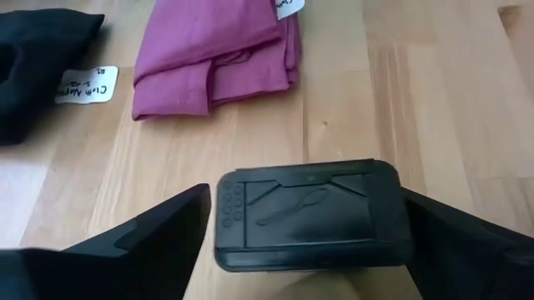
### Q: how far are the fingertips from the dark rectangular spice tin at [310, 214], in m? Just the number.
0.031

